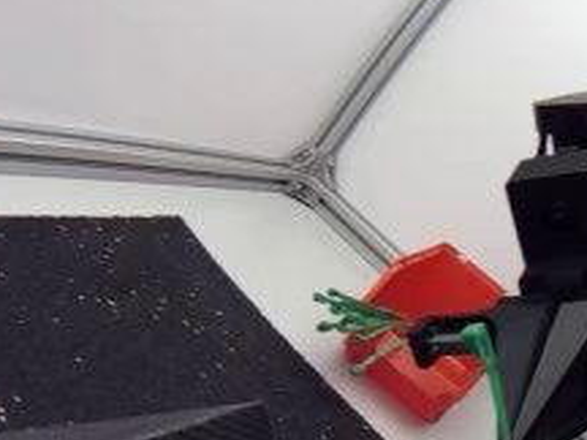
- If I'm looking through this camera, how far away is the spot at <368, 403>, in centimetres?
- around 61 cm
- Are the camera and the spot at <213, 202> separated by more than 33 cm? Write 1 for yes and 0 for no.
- 1
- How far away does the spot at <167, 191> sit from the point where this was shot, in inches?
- around 30 in
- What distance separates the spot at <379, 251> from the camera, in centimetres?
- around 95 cm
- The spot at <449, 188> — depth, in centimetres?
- around 92 cm
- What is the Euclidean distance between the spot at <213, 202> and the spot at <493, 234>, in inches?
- around 16 in
